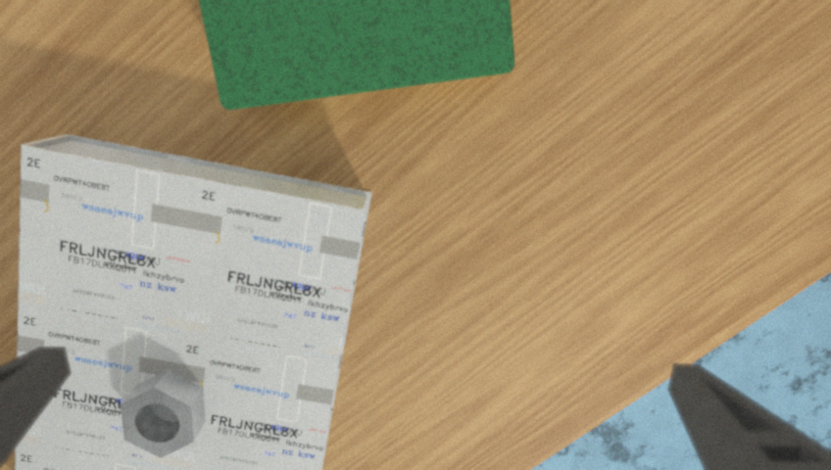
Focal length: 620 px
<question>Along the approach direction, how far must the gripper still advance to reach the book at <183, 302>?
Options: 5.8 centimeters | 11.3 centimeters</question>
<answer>11.3 centimeters</answer>
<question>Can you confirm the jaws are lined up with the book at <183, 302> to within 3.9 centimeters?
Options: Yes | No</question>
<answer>No</answer>
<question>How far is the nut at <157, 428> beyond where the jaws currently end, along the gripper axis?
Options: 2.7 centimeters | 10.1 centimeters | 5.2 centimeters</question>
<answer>10.1 centimeters</answer>
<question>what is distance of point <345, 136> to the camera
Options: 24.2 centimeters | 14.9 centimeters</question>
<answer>24.2 centimeters</answer>
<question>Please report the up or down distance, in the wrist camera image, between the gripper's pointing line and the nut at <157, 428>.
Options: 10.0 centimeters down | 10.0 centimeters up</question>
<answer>10.0 centimeters down</answer>
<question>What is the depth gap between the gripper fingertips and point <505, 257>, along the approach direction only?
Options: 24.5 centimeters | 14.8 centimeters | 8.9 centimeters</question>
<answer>14.8 centimeters</answer>
